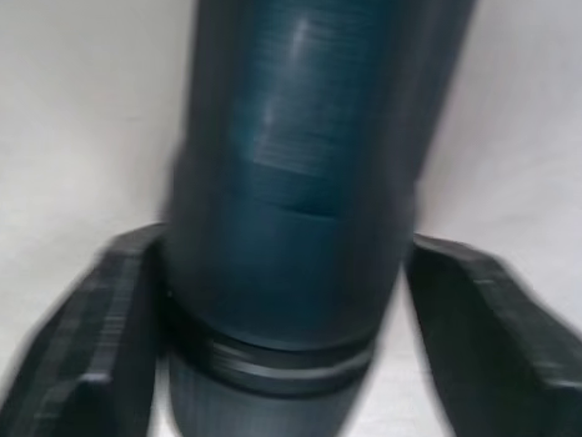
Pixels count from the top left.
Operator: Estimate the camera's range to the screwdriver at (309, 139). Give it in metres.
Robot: about 0.058 m
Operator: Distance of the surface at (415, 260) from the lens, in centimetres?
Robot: about 8.6 cm
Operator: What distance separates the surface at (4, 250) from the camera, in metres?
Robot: about 0.104 m
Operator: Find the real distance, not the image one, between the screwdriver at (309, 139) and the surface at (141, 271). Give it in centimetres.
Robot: about 3.3 cm
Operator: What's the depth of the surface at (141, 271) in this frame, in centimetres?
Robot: about 7.3 cm
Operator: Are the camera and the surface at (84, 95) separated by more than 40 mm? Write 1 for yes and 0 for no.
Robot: 1
